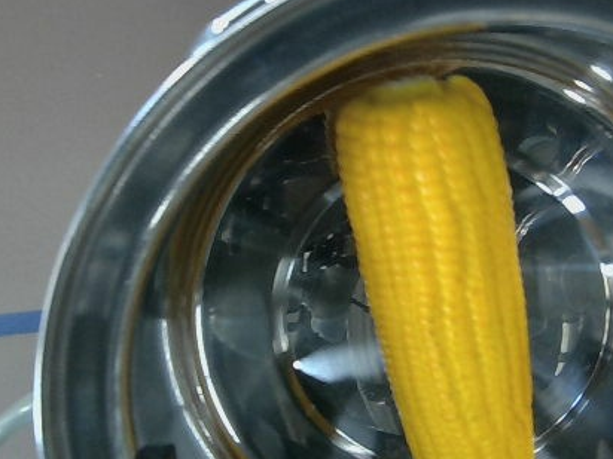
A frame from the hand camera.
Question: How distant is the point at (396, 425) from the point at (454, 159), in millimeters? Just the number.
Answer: 118

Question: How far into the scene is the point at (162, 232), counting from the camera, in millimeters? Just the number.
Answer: 180

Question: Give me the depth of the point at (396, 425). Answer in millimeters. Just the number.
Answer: 266

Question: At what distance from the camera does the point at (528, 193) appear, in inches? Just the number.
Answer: 10.0

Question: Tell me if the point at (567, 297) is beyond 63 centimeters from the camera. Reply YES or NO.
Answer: NO.

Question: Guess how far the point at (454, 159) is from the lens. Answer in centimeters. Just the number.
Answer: 19.7

